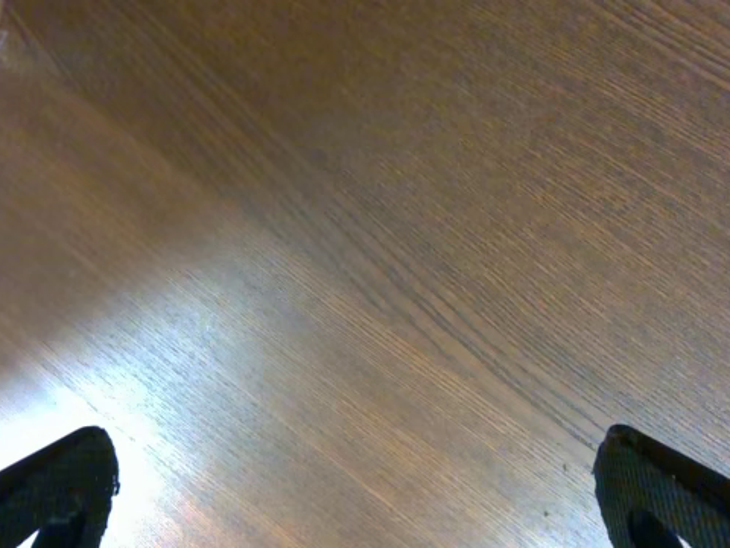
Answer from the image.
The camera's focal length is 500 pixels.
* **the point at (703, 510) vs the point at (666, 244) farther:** point at (666, 244)
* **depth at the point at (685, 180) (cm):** 21.2
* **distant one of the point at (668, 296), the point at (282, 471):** point at (282, 471)
